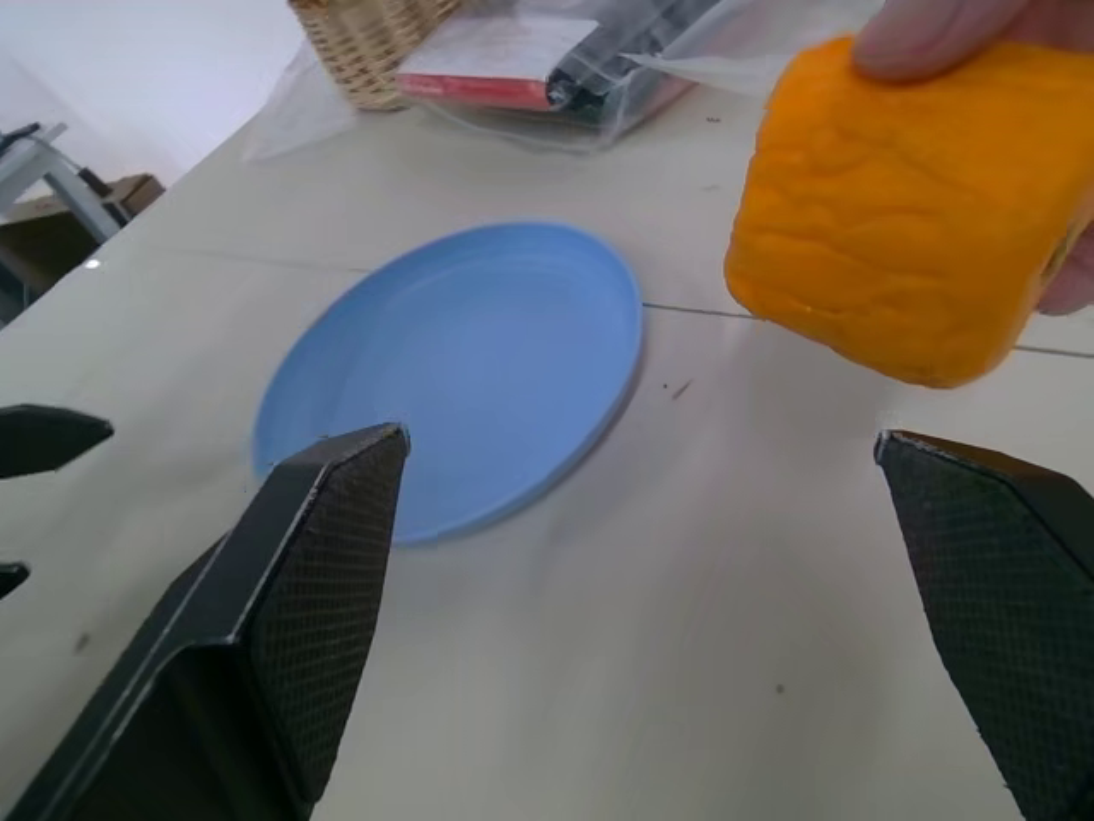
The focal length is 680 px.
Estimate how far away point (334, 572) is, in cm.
7.4
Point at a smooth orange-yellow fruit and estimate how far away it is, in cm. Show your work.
Location: (905, 207)
Edges: (753, 153), (1074, 238)
Size in pixels = √((1074 − 753)² + (238 − 153)²) = 332 px
True size ≈ 5.7 cm
Distance from the camera = focal length × true size ÷ size in pixels = 680 × 5.7 ÷ 332 = 11.7 cm
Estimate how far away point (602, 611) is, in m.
0.231
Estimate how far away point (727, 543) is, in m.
0.230
